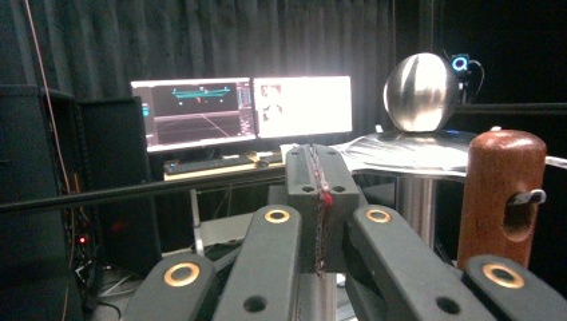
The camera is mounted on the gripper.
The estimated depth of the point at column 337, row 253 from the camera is 0.09 meters.
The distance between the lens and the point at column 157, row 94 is 1.44 meters.
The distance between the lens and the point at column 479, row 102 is 1.27 meters.
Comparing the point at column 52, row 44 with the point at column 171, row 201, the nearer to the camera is the point at column 52, row 44.
